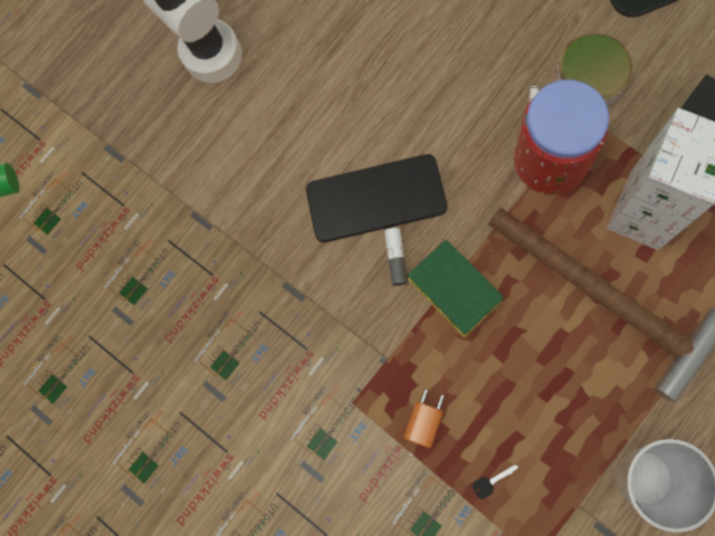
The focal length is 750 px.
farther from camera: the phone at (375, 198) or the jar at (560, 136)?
The phone.

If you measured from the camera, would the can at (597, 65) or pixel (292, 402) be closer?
The can at (597, 65).

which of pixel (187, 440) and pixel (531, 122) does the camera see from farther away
Pixel (187, 440).

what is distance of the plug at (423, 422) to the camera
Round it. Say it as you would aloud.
Thirty-two inches.

